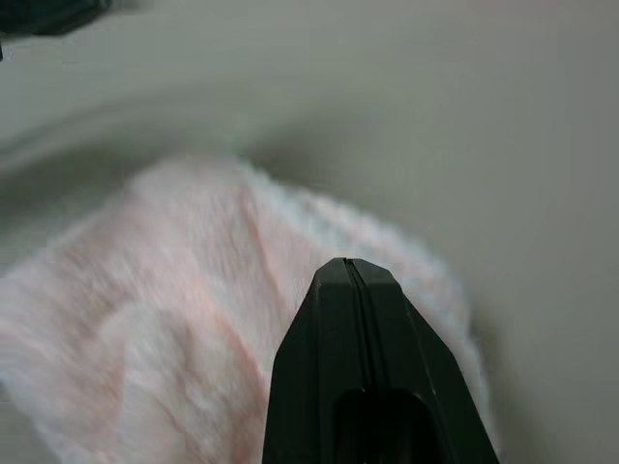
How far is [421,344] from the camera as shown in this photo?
6.6 cm

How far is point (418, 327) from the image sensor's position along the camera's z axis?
0.07 metres

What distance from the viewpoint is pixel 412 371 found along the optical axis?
0.06 m

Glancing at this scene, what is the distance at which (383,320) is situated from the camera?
0.222 ft

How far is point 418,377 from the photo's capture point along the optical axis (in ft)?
0.20

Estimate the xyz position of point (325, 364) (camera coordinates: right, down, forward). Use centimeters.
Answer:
(0.3, 2.1, 6.0)

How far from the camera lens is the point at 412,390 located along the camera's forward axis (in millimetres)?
58

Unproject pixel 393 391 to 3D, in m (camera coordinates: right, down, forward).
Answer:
(0.014, 0.024, 0.058)

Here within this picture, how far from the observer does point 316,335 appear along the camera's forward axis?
0.213 ft

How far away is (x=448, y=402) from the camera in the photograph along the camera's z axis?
5.8cm

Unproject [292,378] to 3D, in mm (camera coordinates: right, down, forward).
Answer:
(-2, 23, 60)

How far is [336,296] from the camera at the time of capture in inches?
2.81
